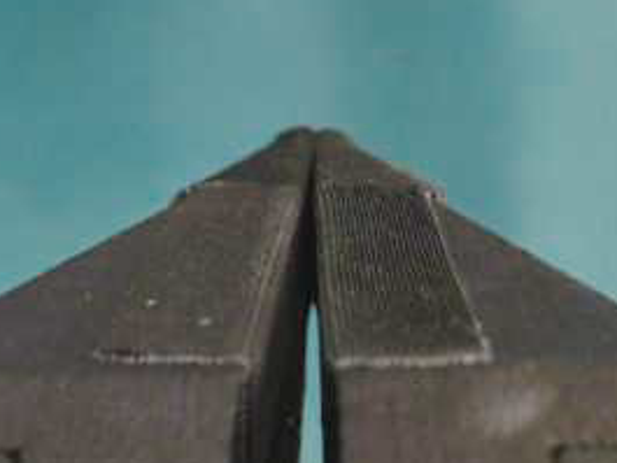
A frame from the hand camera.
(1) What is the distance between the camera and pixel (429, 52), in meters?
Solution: approximately 0.272 m
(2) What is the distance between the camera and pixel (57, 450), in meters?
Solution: approximately 0.082 m
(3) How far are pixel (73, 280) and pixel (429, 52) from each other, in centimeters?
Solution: approximately 17.3 cm
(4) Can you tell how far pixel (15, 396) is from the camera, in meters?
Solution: approximately 0.085 m
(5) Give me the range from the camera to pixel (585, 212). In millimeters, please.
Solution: approximately 269 mm
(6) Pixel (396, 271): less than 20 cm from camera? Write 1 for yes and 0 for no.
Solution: 1
